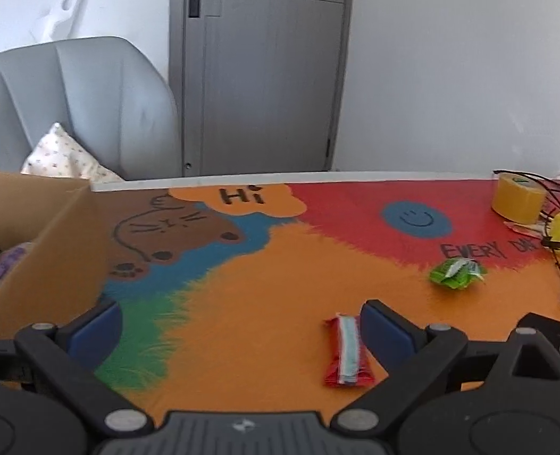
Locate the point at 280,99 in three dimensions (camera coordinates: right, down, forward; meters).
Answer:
(0.006, -0.627, 1.871)

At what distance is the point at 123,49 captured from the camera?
2.594 ft

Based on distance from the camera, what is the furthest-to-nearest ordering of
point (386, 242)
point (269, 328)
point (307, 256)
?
point (386, 242) → point (307, 256) → point (269, 328)

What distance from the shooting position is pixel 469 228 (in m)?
0.458

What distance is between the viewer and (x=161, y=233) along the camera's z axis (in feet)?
1.270

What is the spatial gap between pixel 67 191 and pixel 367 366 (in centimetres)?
24.4

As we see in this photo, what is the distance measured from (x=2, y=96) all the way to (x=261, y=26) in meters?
1.327

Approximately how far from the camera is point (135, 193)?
45.3 centimetres

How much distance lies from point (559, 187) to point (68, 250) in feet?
2.677

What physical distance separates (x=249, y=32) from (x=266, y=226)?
1530mm

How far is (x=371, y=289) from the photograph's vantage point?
1.130 feet

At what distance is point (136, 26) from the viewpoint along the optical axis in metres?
1.499

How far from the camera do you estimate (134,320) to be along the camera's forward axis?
0.282 m

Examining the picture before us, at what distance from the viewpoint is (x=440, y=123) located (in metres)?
1.206

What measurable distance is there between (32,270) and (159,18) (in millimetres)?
1675

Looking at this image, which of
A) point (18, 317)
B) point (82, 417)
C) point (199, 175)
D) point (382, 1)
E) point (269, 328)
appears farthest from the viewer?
point (199, 175)

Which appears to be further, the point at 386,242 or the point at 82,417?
the point at 386,242

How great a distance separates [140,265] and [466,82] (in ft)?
3.619

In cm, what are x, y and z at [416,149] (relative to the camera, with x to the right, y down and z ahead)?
(49.7, -27.5, 135.2)

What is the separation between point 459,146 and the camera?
3.682 feet

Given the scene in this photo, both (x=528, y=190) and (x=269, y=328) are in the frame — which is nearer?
(x=269, y=328)

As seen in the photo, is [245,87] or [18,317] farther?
[245,87]

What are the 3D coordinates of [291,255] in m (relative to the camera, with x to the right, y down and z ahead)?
(0.011, 0.027, 0.379)
